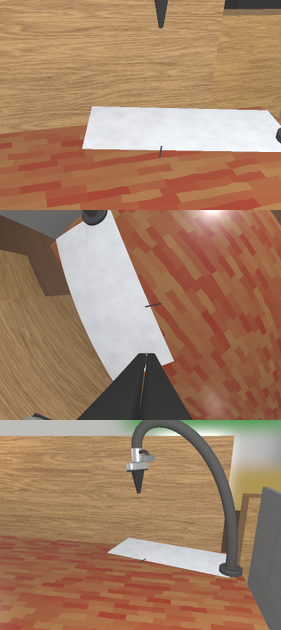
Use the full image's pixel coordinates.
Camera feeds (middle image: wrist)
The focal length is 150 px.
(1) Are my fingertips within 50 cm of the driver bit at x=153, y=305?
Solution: yes
